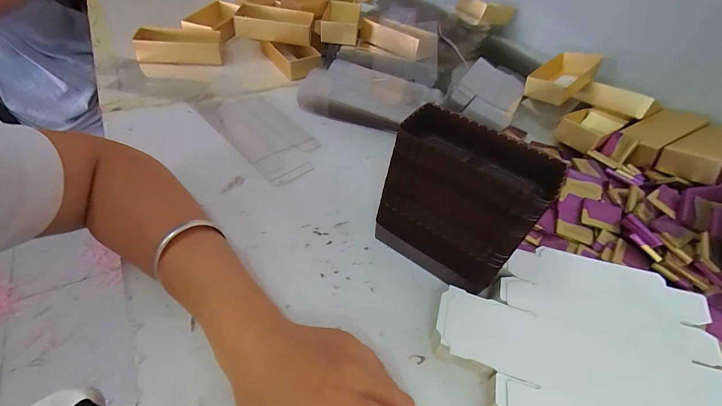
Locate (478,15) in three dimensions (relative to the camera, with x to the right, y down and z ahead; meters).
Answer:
(0.199, -0.318, 0.559)

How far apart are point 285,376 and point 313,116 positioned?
1.119 ft

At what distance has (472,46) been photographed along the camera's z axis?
56.2 centimetres

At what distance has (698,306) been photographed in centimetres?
27.2

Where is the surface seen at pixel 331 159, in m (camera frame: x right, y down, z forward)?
(-0.035, -0.053, 0.399)

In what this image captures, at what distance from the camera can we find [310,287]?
0.940ft

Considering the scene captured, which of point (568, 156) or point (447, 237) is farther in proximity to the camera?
point (568, 156)

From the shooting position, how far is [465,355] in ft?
0.795

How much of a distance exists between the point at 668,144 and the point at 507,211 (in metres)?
0.340

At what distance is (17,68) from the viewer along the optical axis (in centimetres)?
69.3

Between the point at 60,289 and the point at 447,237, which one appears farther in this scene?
the point at 60,289

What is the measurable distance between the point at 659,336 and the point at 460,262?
0.533 feet

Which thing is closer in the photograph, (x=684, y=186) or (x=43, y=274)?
(x=684, y=186)

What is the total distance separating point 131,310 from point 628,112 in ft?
2.074

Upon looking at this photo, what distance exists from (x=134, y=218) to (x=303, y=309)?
0.478 ft

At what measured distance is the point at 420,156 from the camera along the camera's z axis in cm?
23.8

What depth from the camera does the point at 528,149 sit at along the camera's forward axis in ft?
0.806

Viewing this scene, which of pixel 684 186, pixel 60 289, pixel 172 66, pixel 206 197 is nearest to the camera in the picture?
pixel 206 197

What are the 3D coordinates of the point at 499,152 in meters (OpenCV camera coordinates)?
(0.108, -0.039, 0.256)

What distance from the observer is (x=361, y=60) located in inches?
19.19

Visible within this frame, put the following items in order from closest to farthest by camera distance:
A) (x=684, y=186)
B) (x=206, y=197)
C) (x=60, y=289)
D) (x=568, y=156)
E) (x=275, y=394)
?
(x=275, y=394) → (x=206, y=197) → (x=684, y=186) → (x=568, y=156) → (x=60, y=289)

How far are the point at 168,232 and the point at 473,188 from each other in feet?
0.739

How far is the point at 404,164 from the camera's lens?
0.249 metres
